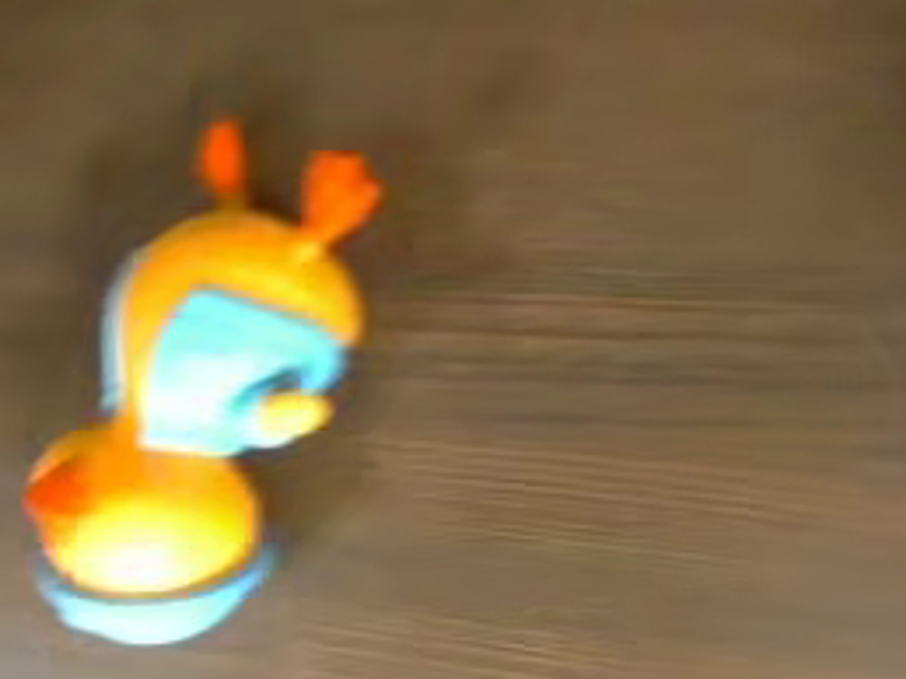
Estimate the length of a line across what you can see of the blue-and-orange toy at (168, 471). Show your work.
Real span ≈ 10.4 cm
Opposite edges: (105, 636), (269, 215)
Span in pixels = √((269 − 105)² + (636 − 215)²) = 452 px
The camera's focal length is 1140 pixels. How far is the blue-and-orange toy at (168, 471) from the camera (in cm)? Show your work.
Depth = focal length × real span ÷ span in pixels = 1140 × 10.4 ÷ 452 = 26.2 cm
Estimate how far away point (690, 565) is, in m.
0.28
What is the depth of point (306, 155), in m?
0.30
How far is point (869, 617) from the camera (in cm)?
27.2
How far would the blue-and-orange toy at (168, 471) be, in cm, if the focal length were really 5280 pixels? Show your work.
Depth = focal length × real span ÷ span in pixels = 5280 × 10.4 ÷ 452 = 121.5 cm
